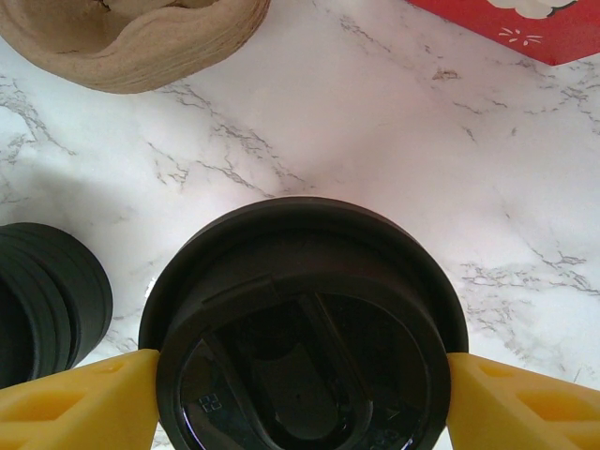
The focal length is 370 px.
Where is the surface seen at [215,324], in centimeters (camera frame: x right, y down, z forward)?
(-1.8, 2.0, 7.7)

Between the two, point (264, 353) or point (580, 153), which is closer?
point (264, 353)

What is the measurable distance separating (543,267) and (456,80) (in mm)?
120

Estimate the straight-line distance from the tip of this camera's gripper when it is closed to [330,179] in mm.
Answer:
129

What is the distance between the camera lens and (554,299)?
8.64 inches

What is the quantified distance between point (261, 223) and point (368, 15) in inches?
6.09

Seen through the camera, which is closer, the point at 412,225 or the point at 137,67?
the point at 137,67

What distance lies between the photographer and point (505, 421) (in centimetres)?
6.5

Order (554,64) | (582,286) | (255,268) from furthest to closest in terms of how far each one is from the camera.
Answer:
(582,286) > (554,64) > (255,268)

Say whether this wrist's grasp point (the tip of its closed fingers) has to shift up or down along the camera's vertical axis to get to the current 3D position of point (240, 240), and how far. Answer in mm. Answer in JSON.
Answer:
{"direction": "up", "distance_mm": 33}

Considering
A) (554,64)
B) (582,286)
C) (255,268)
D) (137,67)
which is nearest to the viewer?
(255,268)

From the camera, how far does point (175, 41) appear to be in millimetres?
131

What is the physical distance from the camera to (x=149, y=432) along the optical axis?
86mm

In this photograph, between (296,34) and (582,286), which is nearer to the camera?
(296,34)

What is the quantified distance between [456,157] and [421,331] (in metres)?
0.150

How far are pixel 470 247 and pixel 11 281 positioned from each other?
227mm

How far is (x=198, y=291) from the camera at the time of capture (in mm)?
83

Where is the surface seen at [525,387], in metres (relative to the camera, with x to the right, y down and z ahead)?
(0.044, 0.031, 0.071)

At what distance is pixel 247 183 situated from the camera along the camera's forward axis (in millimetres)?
205

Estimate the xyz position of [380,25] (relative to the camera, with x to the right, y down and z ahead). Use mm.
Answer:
(42, -105, 190)

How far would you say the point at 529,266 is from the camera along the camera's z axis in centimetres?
21.5

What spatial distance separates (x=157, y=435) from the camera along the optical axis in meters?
0.235

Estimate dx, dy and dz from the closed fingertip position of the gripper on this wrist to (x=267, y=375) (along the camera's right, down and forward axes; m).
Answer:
(-0.008, -0.003, -0.011)

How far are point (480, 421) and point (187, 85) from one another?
0.630 feet

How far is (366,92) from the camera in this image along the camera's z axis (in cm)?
19.6

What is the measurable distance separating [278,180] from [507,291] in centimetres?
15.0

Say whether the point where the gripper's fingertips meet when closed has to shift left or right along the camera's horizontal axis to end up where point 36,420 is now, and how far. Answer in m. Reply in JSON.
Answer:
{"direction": "left", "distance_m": 0.049}
